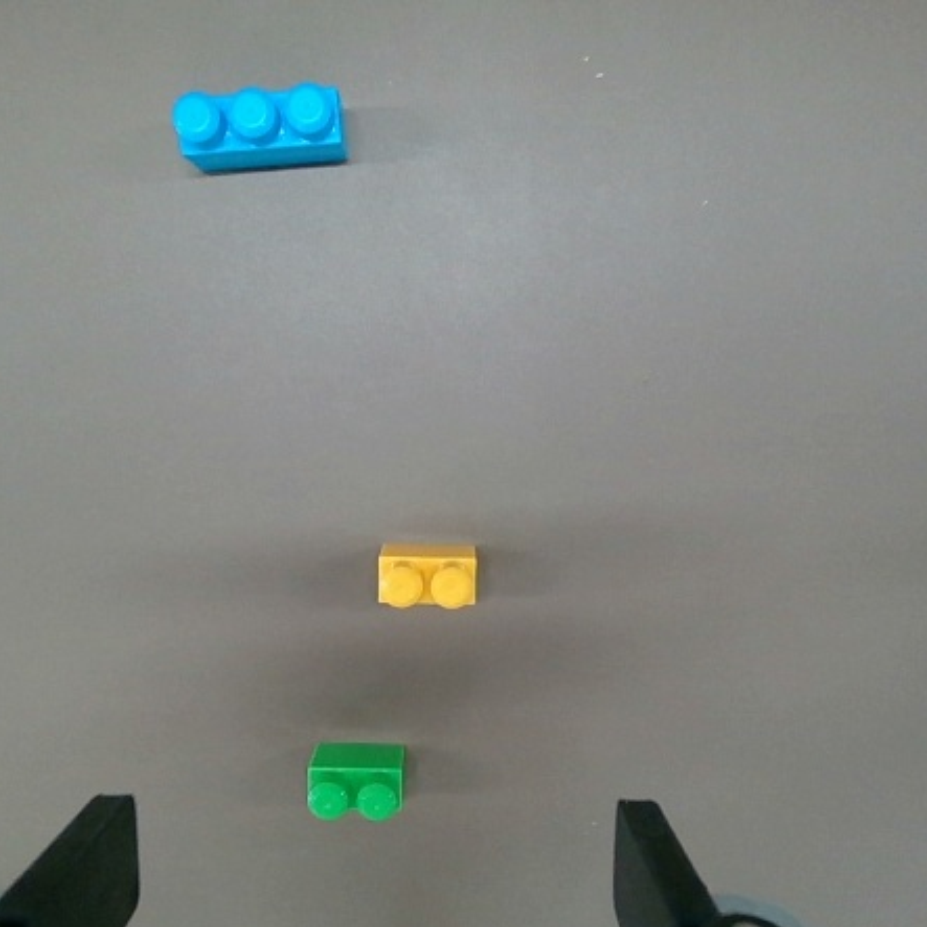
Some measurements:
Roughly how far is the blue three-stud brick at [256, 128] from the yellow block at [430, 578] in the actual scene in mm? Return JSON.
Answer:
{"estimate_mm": 281}
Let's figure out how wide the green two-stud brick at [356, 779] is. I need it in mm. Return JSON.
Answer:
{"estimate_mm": 63}
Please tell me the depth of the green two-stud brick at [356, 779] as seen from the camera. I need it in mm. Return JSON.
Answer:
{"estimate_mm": 534}
